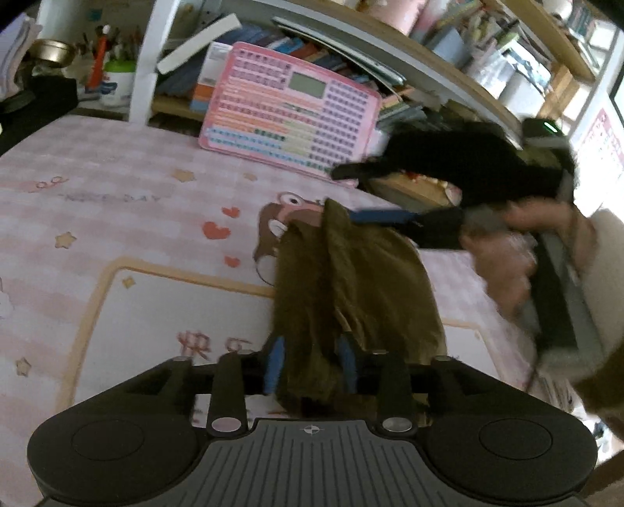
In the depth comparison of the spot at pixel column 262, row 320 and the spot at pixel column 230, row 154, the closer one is the spot at pixel column 262, row 320.
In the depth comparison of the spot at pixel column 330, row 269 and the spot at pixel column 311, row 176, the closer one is the spot at pixel column 330, row 269.
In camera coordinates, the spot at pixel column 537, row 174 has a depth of 14 cm.
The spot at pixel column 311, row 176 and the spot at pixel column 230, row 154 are 16 cm apart.
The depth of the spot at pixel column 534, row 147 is 14 cm.
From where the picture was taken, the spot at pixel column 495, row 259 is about 15 cm away.
